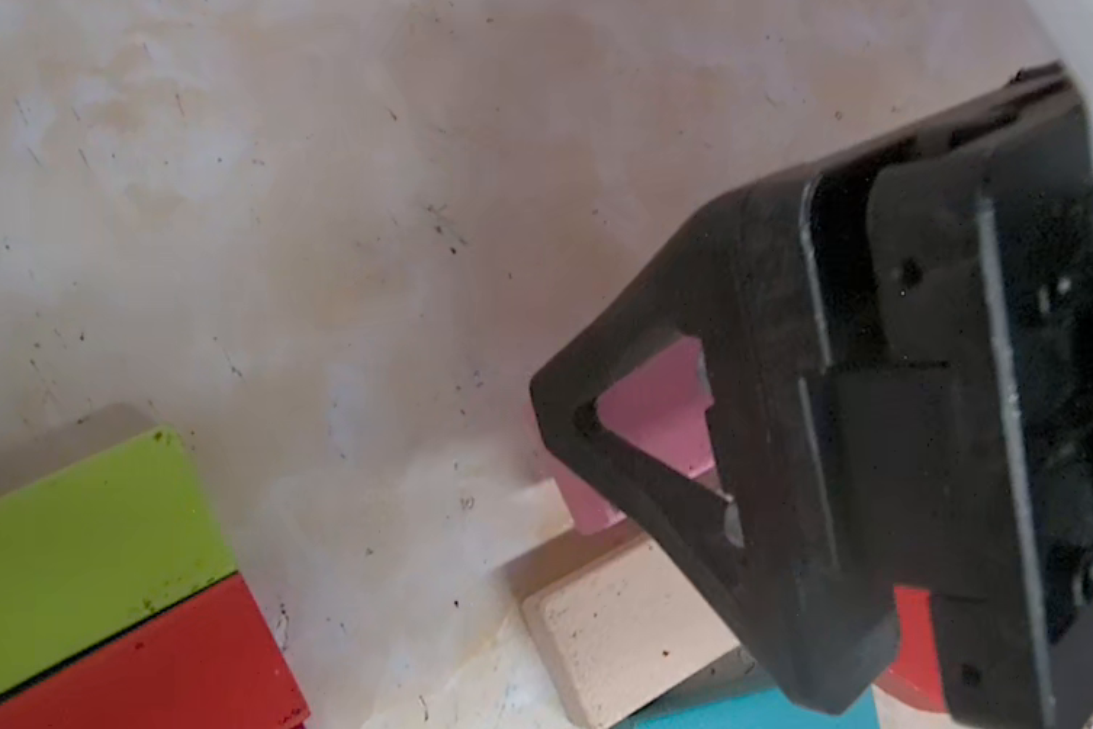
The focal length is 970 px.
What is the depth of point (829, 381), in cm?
11.6
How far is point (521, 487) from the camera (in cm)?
22.0
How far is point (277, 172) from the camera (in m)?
0.213
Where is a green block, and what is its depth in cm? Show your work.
Location: (38, 574)
Endpoints: (0, 499), (72, 654)
Apparent size = sqrt((72 - 0)^2 + (654 - 499)^2) = 171 px
Physical size ≈ 2.9 cm
Depth = focal length * physical size / apparent size = 970 * 2.9 / 171 = 16.5 cm
